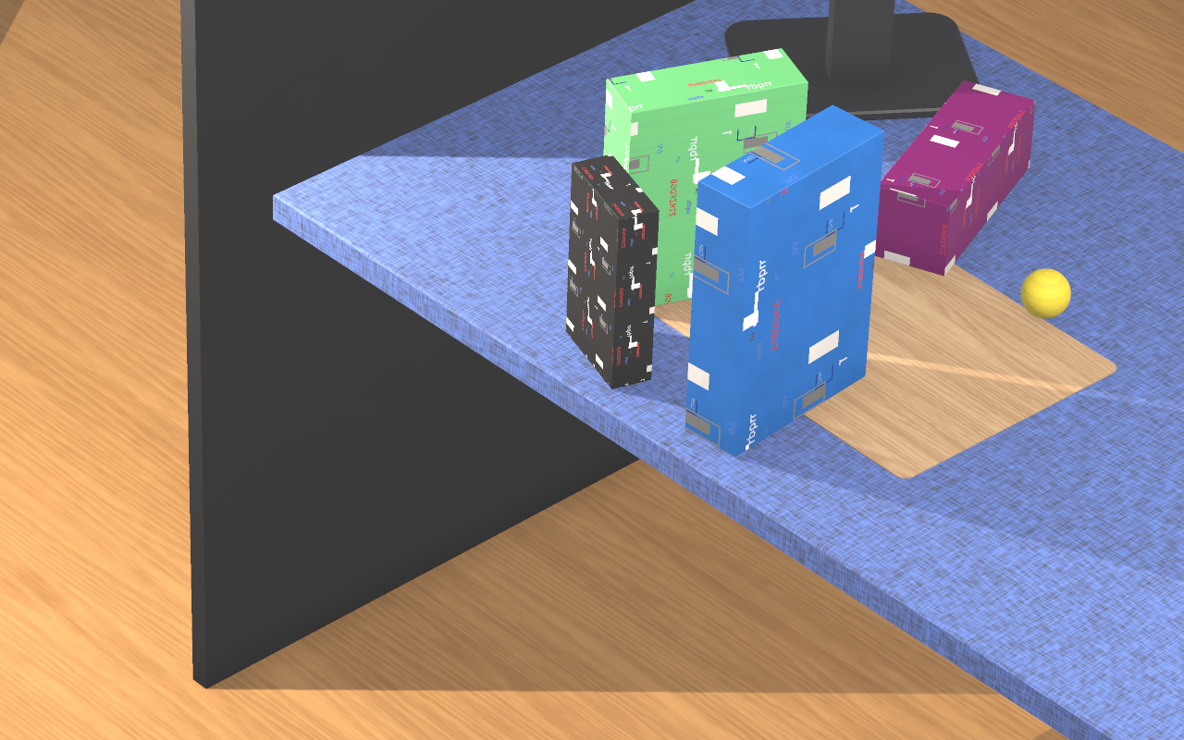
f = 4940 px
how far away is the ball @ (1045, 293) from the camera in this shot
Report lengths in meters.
approximately 4.19 meters

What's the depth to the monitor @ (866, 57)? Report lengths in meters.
approximately 4.50 meters

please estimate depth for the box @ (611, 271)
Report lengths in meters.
approximately 4.05 meters

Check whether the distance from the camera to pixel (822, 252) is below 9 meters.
yep

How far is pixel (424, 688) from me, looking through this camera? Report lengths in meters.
approximately 4.75 meters

